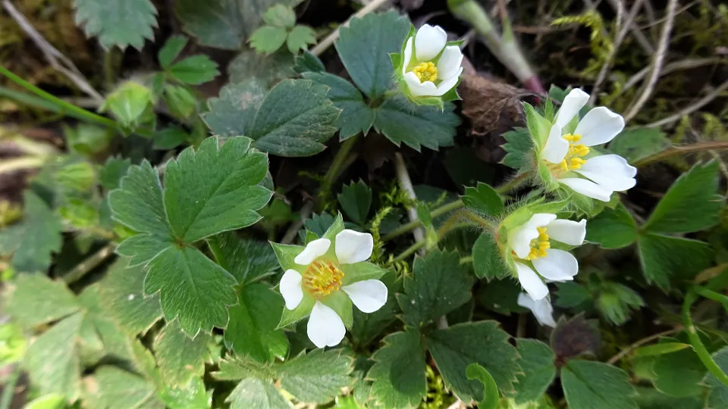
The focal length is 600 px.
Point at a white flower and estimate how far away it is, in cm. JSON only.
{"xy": [330, 282], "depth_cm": 6.6}
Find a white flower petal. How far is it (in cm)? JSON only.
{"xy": [610, 172], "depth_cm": 6.8}
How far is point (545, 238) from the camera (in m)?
0.06
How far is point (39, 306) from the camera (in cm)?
8.8
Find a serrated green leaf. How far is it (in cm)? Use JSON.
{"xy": [472, 351], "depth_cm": 7.4}
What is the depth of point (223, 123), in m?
0.08
